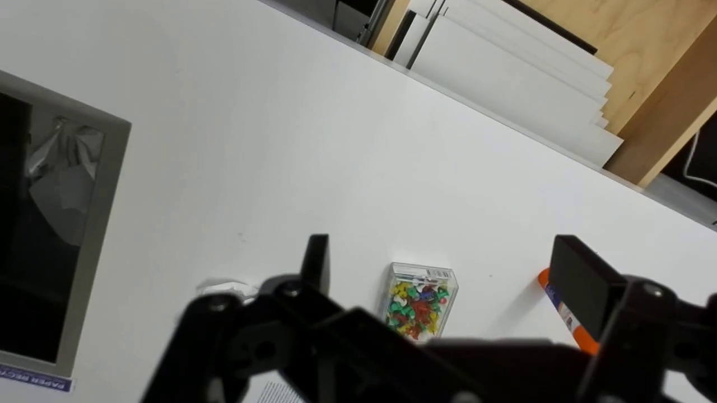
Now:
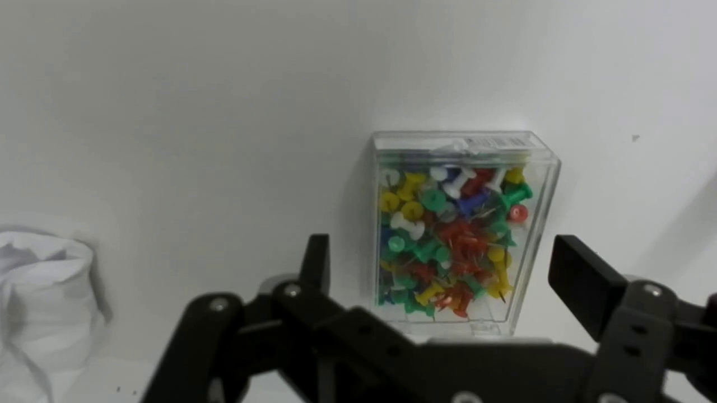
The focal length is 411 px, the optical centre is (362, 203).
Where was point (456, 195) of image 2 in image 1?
[420, 290]
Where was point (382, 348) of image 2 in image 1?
on the gripper
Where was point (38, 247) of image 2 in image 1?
[242, 289]
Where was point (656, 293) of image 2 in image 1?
on the gripper
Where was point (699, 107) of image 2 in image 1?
[514, 268]
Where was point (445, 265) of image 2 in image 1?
[411, 317]
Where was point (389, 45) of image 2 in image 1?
[403, 236]
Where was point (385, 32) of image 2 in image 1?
[403, 232]
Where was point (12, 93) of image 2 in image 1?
[260, 234]
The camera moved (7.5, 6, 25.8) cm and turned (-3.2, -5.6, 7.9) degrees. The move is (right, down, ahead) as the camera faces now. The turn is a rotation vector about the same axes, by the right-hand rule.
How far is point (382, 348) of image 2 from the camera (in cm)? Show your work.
Same point in image 1: it moves with the camera, so can't triangulate
Depth ≈ 8.5 cm
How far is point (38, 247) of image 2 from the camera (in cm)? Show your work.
Same point in image 1: (242, 289)
Lens distortion: small
With the camera's turn undone = (242, 289) rotated by (3.2, 5.6, -7.9) degrees = (296, 276)
Parallax in x = 296 - 38 = 258 px
Pixels from centre = 296 - 362 = -66 px
Depth = (focal length · move right - pixels from centre · move ahead) / parallax = (411 · 7.5 - (-66) · 25.8) / 258 = (3082.5 - (-1702.8)) / 258 = 4785.3 / 258 = 18.5 cm
